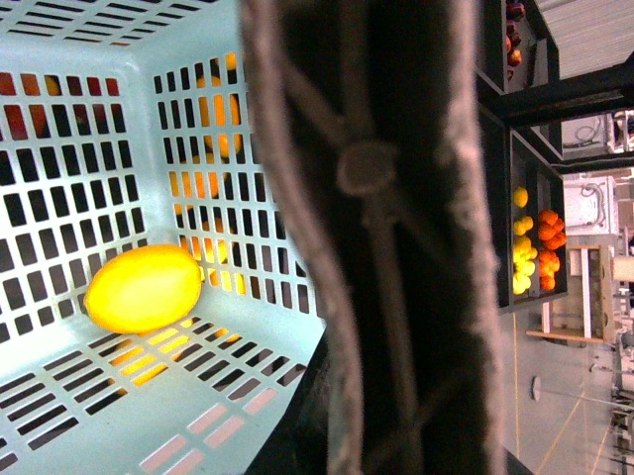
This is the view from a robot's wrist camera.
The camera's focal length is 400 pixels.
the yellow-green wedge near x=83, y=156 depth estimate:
no yellow-green wedge in view
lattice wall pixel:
x=143, y=148
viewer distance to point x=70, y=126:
27 cm
